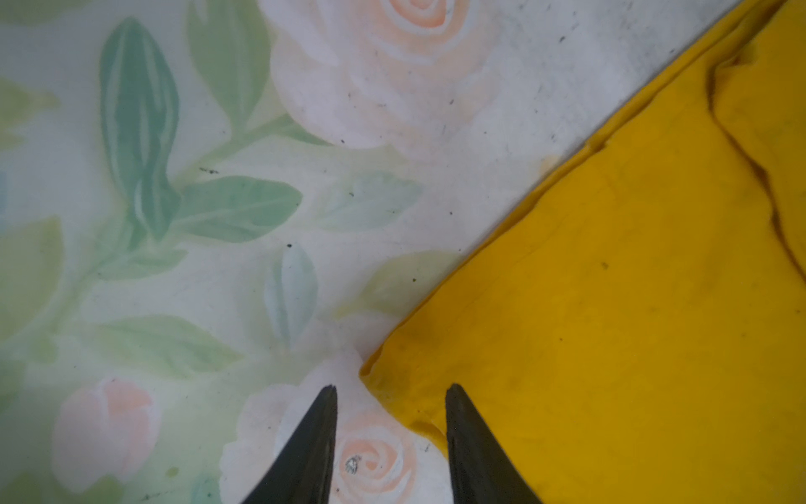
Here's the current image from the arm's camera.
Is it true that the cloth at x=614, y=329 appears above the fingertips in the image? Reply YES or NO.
YES
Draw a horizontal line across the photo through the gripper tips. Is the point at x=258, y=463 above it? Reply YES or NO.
NO
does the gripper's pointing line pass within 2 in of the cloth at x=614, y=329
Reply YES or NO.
NO
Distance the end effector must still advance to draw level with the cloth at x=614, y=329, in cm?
about 3.6 cm
